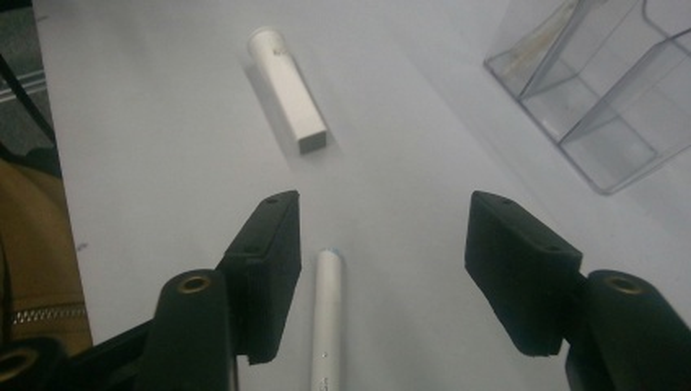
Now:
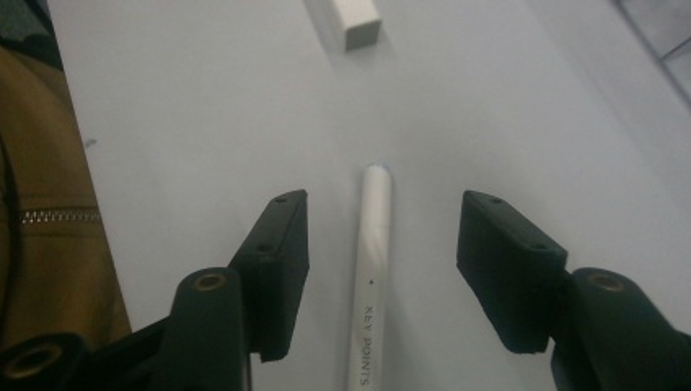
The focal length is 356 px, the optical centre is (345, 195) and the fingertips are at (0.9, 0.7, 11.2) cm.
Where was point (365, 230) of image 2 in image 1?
[320, 307]
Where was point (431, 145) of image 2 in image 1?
[375, 228]
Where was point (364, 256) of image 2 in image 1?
[319, 331]
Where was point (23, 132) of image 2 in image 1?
[22, 240]
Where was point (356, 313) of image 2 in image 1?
[313, 385]
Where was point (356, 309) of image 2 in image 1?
[313, 381]
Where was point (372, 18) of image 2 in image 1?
[319, 130]
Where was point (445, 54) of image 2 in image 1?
[384, 151]
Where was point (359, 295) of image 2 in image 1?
[315, 368]
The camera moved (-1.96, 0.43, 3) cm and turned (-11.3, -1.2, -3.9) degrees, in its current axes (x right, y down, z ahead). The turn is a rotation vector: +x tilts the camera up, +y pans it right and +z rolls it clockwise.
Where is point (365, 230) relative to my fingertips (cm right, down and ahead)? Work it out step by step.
Same point in image 1: (320, 307)
Lens distortion: small
Without the rotation = (320, 307) rotated by (11.3, 1.2, 3.9) degrees = (323, 232)
Disparity in x = 323 - 365 = -42 px
Pixels from centre = 323 - 345 = -22 px
Depth = (focal length × move right - pixels from centre × move ahead) / disparity = (356 × (-1.96) - (-22) × 3) / (-42) = (-697.76 - (-66)) / (-42) = -631.76 / (-42) = 15.0 cm
Right of the camera = (x - centre x) × depth / focal length = (365 - 345) × 15.0 / 356 = 0.8 cm
Down from the camera = (y - centre y) × depth / focal length = (230 - 195) × 15.0 / 356 = 1.5 cm
Offset = (right, down, depth) - fingertips = (0.8, 1.5, 15.0) - (0.9, 0.7, 11.2) = (-0.1, 0.8, 3.8) cm
Between the fingers? no
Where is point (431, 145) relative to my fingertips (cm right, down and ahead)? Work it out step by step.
Same point in image 1: (375, 228)
Lens distortion: small
Without the rotation = (375, 228) rotated by (11.3, 1.2, 3.9) degrees = (383, 160)
Disparity in x = 383 - 431 = -48 px
Pixels from centre = 383 - 345 = 38 px
Depth = (focal length × move right - pixels from centre × move ahead) / disparity = (356 × (-1.96) - 38 × 3) / (-48) = (-697.76 - 114) / (-48) = -811.76 / (-48) = 16.9 cm
Right of the camera = (x - centre x) × depth / focal length = (431 - 345) × 16.9 / 356 = 4.1 cm
Down from the camera = (y - centre y) × depth / focal length = (145 - 195) × 16.9 / 356 = -2.4 cm
Offset = (right, down, depth) - fingertips = (4.1, -2.4, 16.9) - (0.9, 0.7, 11.2) = (3.2, -3.1, 5.7) cm
Between the fingers? no
